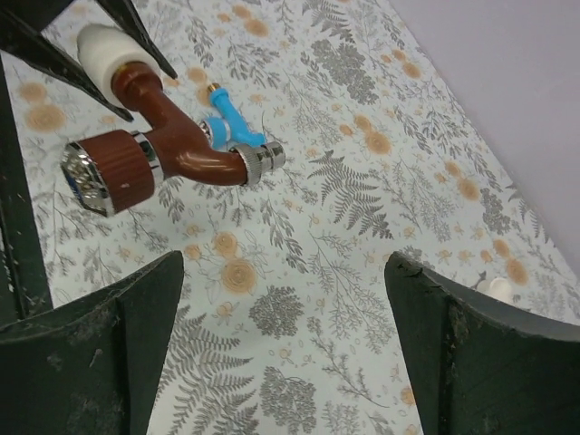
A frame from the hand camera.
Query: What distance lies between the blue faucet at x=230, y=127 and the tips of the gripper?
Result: 34.4 cm
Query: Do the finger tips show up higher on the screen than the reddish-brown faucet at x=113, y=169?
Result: no
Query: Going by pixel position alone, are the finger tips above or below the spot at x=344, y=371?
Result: above
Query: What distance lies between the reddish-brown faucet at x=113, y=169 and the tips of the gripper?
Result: 8.5 cm
